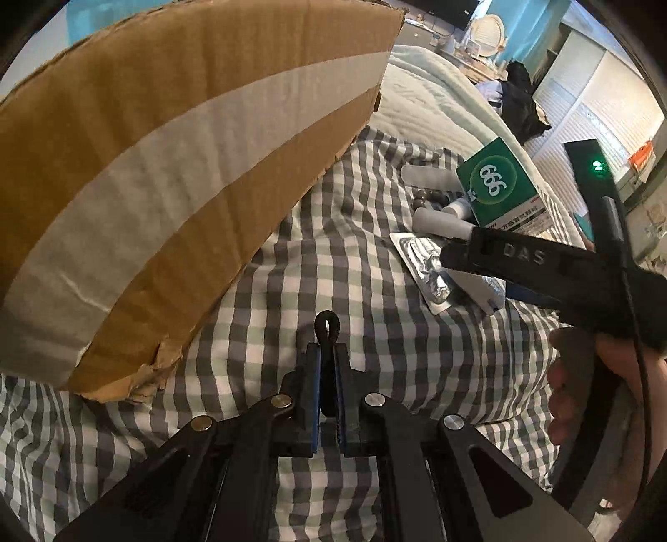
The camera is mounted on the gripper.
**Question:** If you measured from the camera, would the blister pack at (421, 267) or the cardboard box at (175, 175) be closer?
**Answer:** The cardboard box.

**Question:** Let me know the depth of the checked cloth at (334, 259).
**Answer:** 159 millimeters.

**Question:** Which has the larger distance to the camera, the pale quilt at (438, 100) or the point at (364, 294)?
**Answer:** The pale quilt at (438, 100).

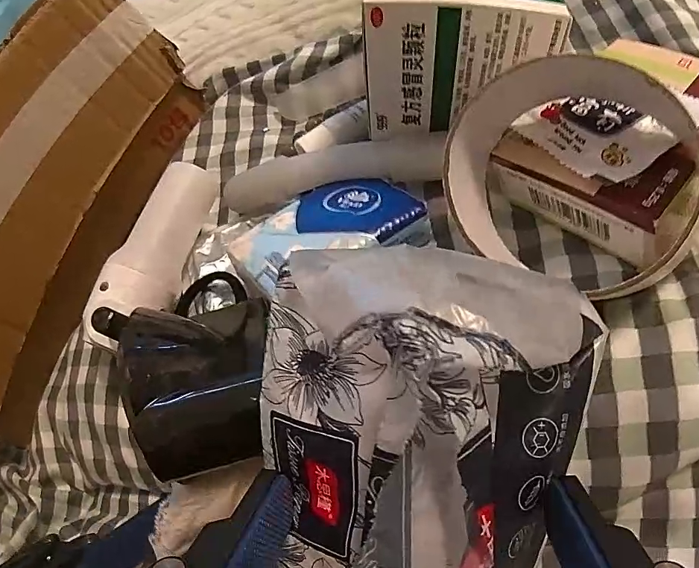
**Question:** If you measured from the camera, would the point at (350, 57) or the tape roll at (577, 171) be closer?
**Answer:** The tape roll at (577, 171).

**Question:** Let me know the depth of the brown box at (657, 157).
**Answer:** 123 millimeters.

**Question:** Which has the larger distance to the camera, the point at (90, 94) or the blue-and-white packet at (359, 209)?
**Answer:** The point at (90, 94).

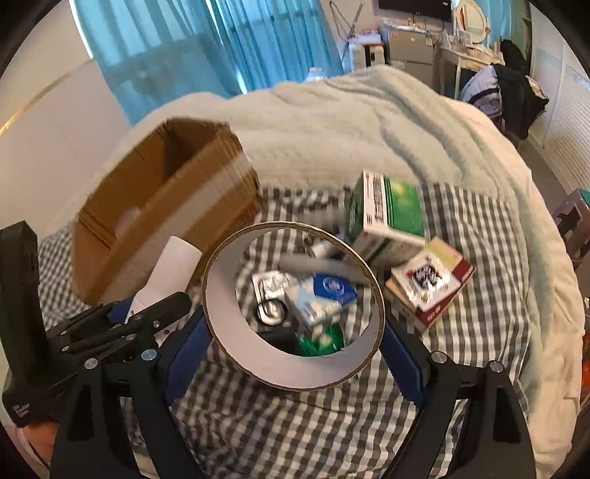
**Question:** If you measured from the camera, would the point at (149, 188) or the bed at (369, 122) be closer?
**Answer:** The point at (149, 188).

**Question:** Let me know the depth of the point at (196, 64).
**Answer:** 1162 millimeters.

